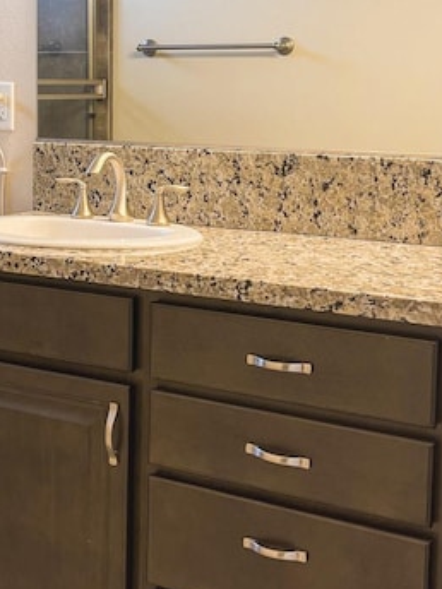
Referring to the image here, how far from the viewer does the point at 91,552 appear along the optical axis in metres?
1.85

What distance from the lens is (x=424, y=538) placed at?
1.59 metres

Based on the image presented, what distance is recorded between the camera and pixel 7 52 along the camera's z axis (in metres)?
2.40

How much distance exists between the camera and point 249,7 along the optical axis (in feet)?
6.92

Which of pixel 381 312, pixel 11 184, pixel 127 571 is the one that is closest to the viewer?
pixel 381 312

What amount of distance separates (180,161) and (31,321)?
562mm

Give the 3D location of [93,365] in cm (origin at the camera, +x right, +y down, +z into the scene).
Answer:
(-22, 12, 179)

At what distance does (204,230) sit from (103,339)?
48cm

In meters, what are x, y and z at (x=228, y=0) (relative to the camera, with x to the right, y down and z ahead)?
(0.02, -0.60, 2.13)

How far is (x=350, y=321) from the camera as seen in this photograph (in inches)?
62.1

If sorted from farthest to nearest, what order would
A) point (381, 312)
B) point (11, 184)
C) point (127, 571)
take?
point (11, 184)
point (127, 571)
point (381, 312)

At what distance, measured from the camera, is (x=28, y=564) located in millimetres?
1920

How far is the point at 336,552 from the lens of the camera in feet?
5.38

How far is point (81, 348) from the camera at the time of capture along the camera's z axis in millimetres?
1794

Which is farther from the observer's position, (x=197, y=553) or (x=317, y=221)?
(x=317, y=221)

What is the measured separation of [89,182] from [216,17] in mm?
461

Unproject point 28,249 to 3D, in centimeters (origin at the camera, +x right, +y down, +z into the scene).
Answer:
(-34, -8, 185)

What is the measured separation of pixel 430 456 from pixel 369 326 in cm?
20

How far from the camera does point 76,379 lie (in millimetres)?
1808

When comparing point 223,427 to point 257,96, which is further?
point 257,96

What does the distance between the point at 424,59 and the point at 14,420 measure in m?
1.00

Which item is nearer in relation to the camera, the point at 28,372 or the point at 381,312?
the point at 381,312

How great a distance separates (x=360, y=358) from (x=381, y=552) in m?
0.29
